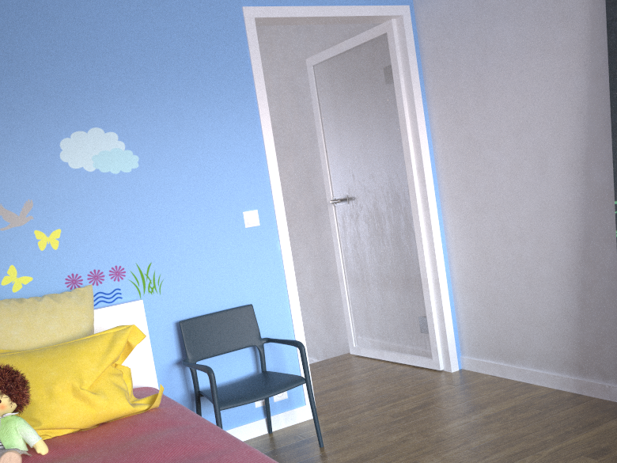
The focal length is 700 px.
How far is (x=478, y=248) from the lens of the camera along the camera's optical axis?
387cm

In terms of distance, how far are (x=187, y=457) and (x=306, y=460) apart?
3.84ft

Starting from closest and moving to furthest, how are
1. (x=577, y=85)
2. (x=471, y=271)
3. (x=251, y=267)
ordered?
(x=577, y=85) → (x=251, y=267) → (x=471, y=271)

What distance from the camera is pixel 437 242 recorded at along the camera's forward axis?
4.07m

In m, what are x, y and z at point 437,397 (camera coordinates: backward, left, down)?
(-3.67, -0.69, 0.88)

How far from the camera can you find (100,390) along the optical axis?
246 cm

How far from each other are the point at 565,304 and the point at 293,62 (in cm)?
289

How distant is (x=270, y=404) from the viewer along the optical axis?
11.6ft

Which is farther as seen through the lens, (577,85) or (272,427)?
(272,427)

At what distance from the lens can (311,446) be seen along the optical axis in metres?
3.23

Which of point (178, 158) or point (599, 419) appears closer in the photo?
point (599, 419)

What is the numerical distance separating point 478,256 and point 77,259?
211 cm

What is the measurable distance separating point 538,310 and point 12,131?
8.61 feet

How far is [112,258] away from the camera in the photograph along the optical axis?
320cm

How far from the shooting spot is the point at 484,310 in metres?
3.90

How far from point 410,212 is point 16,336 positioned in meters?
2.35

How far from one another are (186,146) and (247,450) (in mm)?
1733

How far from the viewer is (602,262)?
317 centimetres

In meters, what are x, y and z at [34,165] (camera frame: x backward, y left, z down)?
(-3.05, 1.18, -0.29)

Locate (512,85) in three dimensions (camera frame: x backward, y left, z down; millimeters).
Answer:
(-3485, -1005, -716)

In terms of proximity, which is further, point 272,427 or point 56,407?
point 272,427

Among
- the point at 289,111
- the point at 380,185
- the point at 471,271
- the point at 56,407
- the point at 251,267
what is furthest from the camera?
the point at 289,111

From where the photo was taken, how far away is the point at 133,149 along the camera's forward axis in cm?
326
